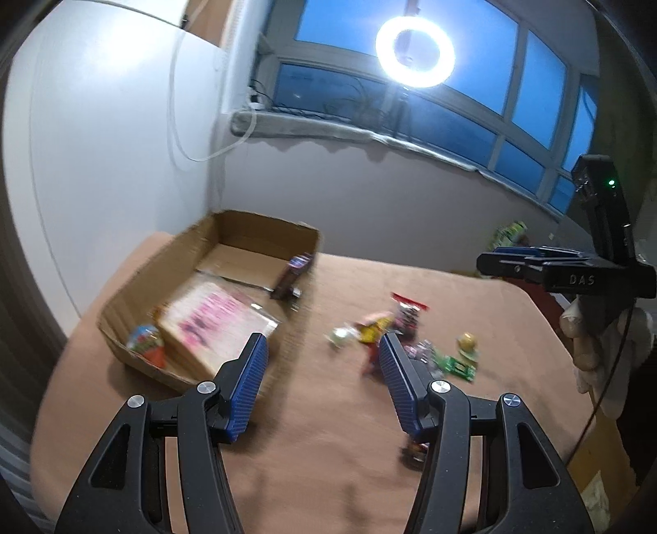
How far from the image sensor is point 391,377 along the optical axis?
0.093 meters

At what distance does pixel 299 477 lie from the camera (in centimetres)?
15.3

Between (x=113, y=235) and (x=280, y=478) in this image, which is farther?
(x=113, y=235)

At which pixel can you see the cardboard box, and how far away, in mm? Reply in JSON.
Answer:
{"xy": [136, 288], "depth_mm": 211}

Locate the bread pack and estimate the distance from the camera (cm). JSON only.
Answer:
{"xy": [214, 316], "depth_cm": 21.6}

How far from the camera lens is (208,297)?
0.751 feet

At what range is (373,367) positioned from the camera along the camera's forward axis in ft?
0.851

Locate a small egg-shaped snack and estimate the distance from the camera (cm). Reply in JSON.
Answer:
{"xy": [146, 343], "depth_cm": 18.9}

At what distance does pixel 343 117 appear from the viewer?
3.538 feet

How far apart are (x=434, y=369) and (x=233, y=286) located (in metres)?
0.266

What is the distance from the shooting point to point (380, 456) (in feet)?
0.581

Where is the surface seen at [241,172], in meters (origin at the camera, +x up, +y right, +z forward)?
(0.315, -0.253, 0.716)

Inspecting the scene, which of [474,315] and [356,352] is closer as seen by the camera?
[356,352]

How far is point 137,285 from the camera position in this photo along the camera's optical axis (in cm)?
21.2

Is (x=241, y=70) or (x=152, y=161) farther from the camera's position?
(x=241, y=70)

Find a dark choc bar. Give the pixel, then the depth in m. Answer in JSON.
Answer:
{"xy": [294, 275], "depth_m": 0.275}

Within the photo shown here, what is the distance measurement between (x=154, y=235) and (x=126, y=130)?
0.677 ft

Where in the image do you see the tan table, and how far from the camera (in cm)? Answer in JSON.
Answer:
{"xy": [308, 452], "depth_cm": 17.3}

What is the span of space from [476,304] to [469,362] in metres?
0.153

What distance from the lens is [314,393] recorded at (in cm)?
22.3

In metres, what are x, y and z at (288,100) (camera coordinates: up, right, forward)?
(0.971, -0.195, 1.177)

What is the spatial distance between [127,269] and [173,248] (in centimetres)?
12.6
